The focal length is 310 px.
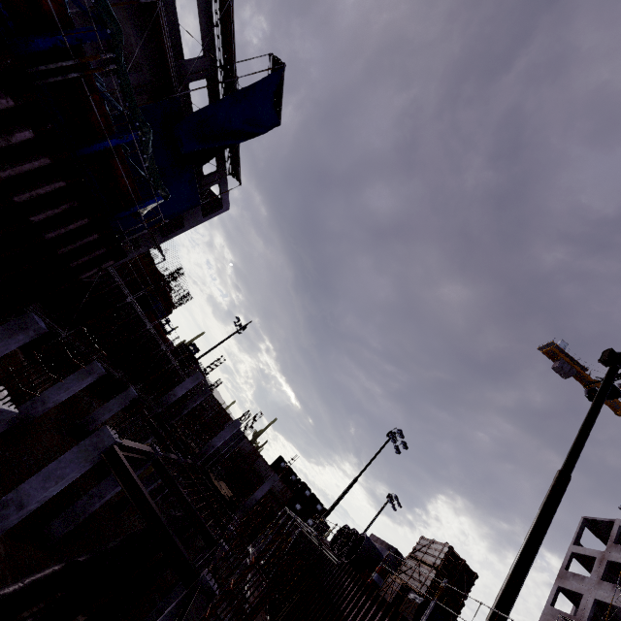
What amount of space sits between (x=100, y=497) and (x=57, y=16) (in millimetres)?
15076

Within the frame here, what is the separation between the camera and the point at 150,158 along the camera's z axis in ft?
25.2

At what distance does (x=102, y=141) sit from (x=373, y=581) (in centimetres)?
1687

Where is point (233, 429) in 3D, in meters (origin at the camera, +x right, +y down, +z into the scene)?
(-5.89, 9.07, 23.70)

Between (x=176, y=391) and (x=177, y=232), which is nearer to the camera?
(x=176, y=391)

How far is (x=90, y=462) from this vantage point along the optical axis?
29.8 ft

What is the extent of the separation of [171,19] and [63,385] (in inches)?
888

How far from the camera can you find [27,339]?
34.9ft

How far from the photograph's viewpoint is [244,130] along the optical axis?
2205 cm

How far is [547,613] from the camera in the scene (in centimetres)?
3098

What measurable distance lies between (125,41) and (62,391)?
19.2m

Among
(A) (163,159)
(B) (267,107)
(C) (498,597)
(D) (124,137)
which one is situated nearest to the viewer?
(D) (124,137)

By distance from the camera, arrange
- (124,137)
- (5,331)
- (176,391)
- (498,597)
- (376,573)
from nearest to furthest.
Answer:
(124,137) < (498,597) < (5,331) < (376,573) < (176,391)

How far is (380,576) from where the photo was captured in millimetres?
12297

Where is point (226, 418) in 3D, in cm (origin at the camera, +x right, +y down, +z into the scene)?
(-1457, 1878, 5391)

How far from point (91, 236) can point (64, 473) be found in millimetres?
6683

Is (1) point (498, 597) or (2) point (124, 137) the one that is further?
(1) point (498, 597)

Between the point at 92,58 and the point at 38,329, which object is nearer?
the point at 92,58

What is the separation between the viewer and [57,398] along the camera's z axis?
1409 cm

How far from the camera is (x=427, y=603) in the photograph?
962 centimetres

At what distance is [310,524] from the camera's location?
4859cm

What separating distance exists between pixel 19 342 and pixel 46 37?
31.4 feet

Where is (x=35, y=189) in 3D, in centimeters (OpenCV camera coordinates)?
(-513, -225, 579)
